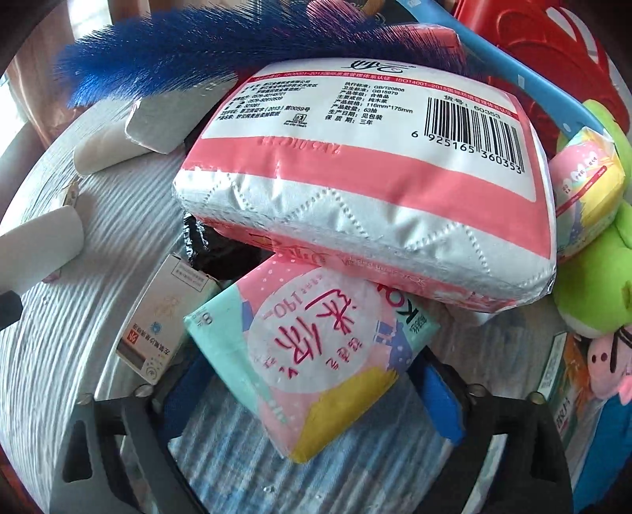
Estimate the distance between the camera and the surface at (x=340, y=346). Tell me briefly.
0.077 m.
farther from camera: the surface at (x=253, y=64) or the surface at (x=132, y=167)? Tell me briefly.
The surface at (x=132, y=167) is the more distant one.
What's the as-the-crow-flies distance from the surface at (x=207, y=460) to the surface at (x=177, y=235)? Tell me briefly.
That's roughly 0.168 m.
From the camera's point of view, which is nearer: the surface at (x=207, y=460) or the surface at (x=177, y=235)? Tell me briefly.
The closer one is the surface at (x=207, y=460).
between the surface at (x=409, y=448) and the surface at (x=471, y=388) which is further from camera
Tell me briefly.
Looks like the surface at (x=409, y=448).
